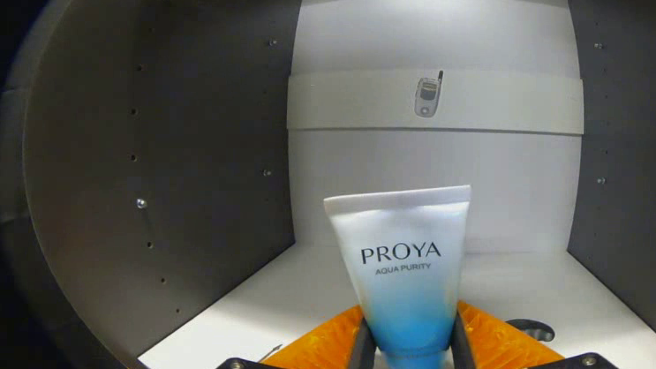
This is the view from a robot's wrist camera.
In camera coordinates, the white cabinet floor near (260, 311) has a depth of 0.22 m.
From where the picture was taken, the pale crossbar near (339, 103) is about 0.30 m away.
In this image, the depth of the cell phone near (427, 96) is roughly 0.27 m.
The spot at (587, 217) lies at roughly 0.20 m from the camera.
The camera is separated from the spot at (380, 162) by 0.30 m.
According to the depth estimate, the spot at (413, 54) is 0.27 m from the camera.
